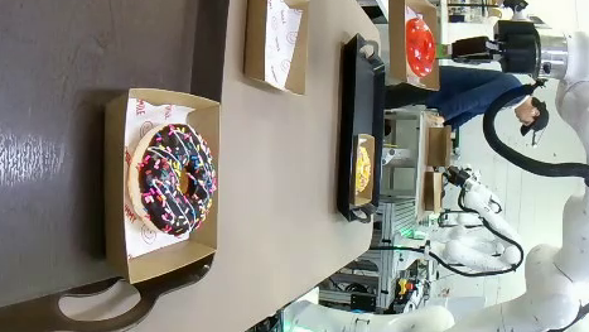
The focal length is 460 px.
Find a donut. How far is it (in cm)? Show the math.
Pixel: (172, 172)
Edges: (172, 124), (172, 235)
Size in pixels = 235 - 124 = 111 px
Physical size: about 9.0 cm
Distance from the camera = focal length * physical size / size in pixels = 460 * 9.0 / 111 = 37.3 cm
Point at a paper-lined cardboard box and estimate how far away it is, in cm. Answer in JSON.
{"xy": [268, 14], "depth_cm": 50.4}
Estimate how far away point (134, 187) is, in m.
0.317
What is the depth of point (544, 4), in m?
3.733
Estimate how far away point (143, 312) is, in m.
0.332
